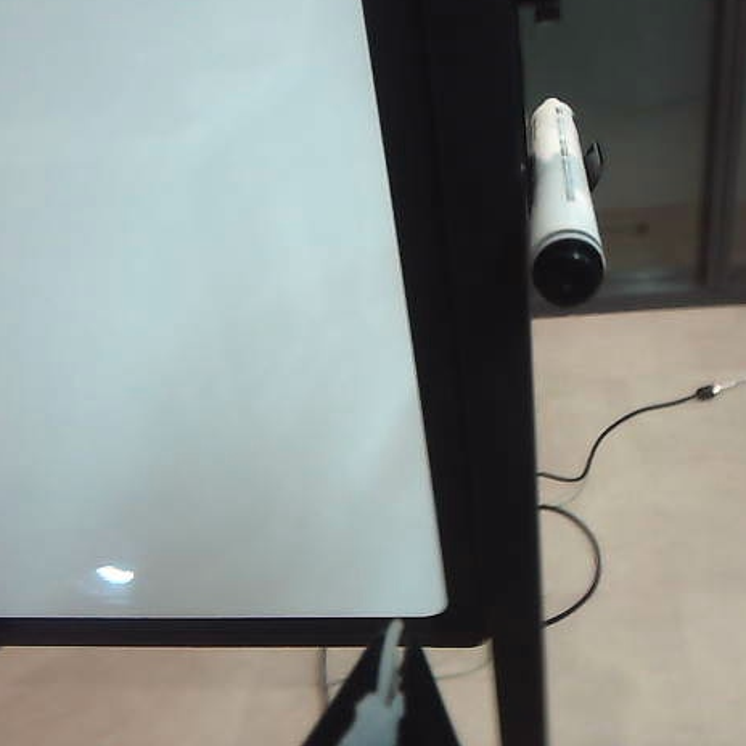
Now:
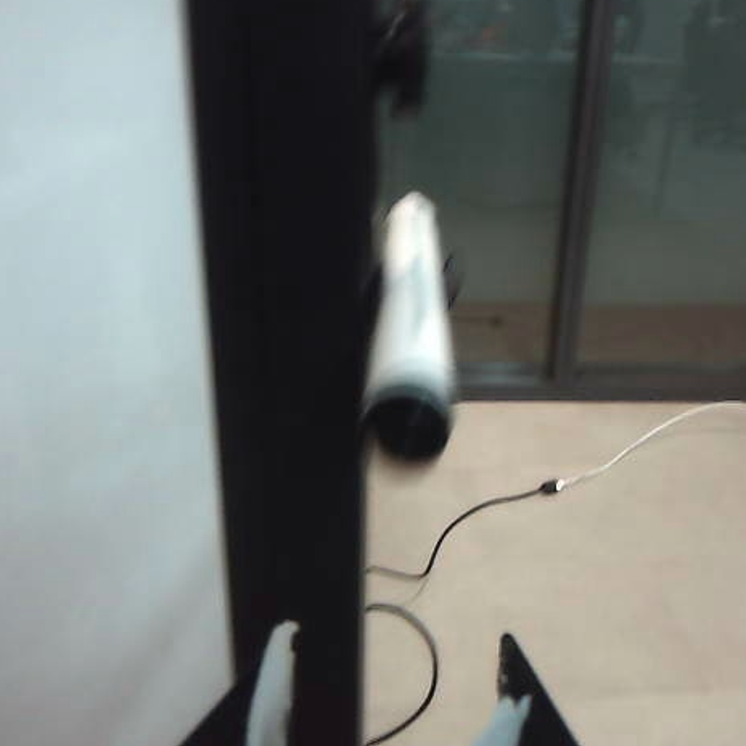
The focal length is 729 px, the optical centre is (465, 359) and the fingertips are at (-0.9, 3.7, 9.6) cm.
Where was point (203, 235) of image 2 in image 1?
[387, 146]
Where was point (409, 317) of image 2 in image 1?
[560, 189]
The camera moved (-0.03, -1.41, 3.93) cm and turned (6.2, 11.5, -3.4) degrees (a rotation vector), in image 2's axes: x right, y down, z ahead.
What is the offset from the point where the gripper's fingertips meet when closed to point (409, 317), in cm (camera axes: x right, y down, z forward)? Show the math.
Same point in image 1: (560, 189)
Lens distortion: small
With the camera's turn undone = (560, 189) rotated by (-6.2, -11.5, 3.4) degrees = (420, 273)
Shift in y = 273 - 317 = -44 px
Pixels from centre = 273 - 359 = -86 px
Depth = (focal length * move down - pixels from centre * move ahead) / shift = (729 * (-1.41) - (-86) * 3.93) / (-44) = (-1027.89 - (-337.98)) / (-44) = -689.91 / (-44) = 15.7 cm
Right of the camera = (x - centre x) * depth / focal length = (409 - 465) * 15.7 / 729 = -1.2 cm
Down from the camera = (y - centre y) * depth / focal length = (317 - 359) * 15.7 / 729 = -0.9 cm
From the fingertips = (right, down, depth) - fingertips = (-1.2, -0.9, 15.7) - (-0.9, 3.7, 9.6) = (-0.3, -4.6, 6.1) cm
Would closing now pinch that exact spot? no
